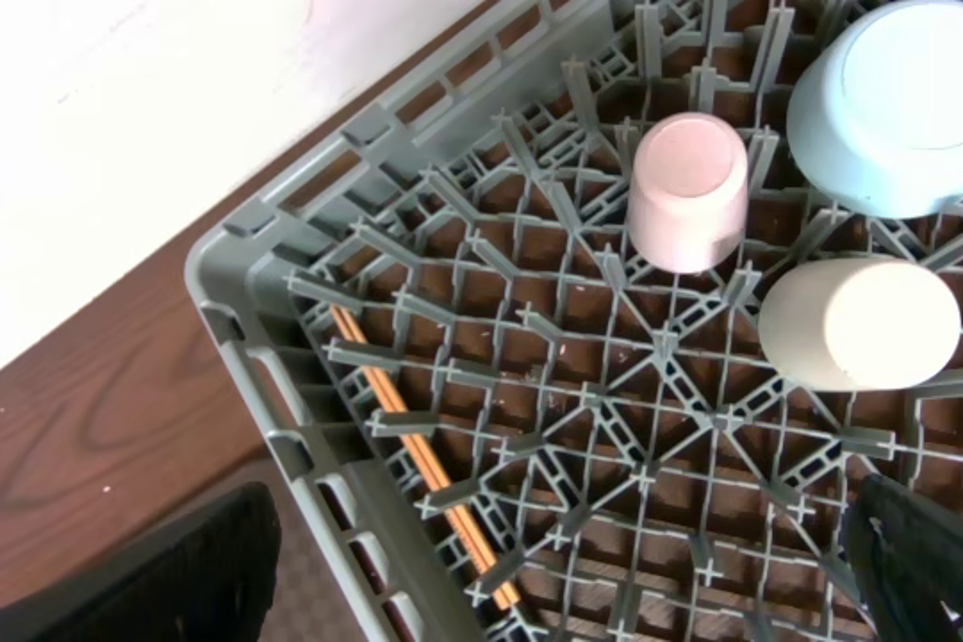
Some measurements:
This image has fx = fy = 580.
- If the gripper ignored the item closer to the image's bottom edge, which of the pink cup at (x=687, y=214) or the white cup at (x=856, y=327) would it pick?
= the pink cup
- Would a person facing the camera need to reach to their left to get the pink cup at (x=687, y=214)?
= yes
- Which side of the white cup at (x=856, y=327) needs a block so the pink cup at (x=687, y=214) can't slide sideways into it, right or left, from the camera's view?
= left
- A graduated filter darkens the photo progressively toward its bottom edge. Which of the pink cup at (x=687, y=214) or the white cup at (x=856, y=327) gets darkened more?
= the white cup
